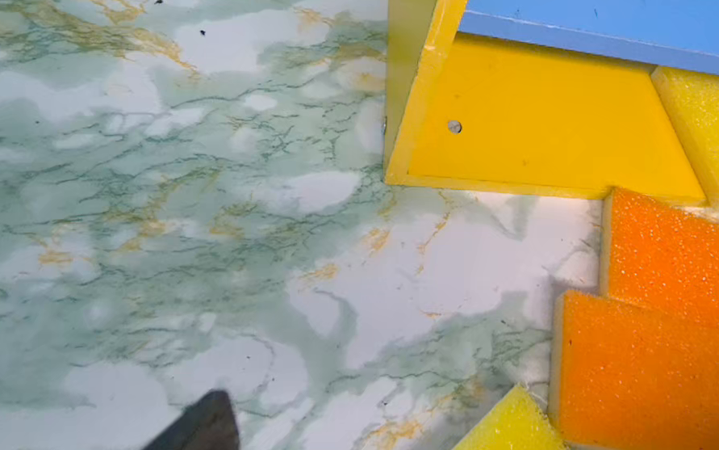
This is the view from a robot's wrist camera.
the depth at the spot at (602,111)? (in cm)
37.3 cm.
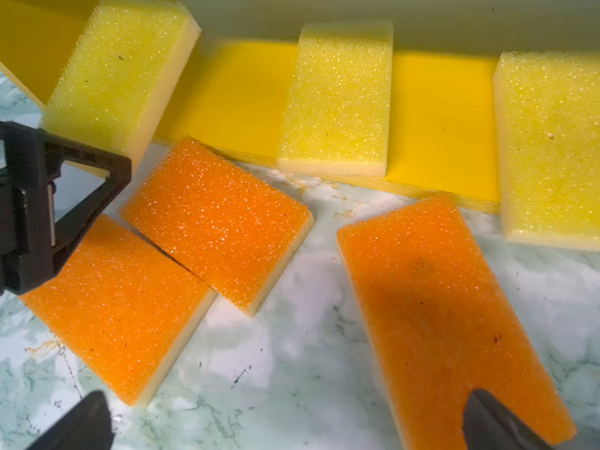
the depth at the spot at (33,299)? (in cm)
22.2 cm.
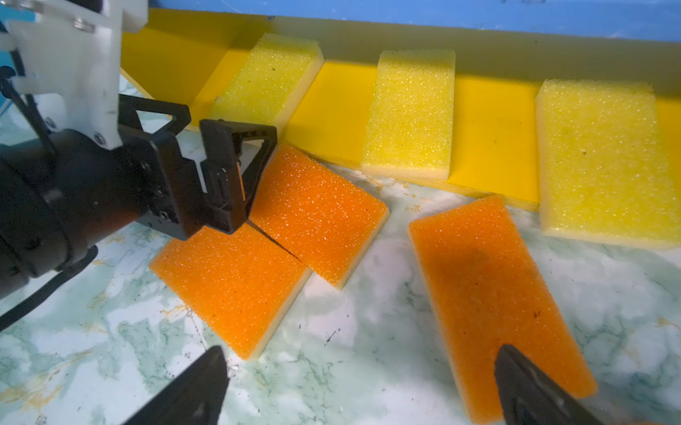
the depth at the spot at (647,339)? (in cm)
16.5 cm.
